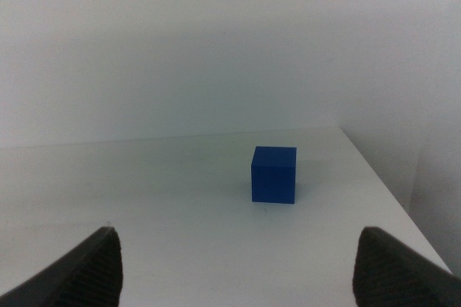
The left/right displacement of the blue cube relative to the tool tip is 5.9 cm right.
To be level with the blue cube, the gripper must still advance 30.7 cm.
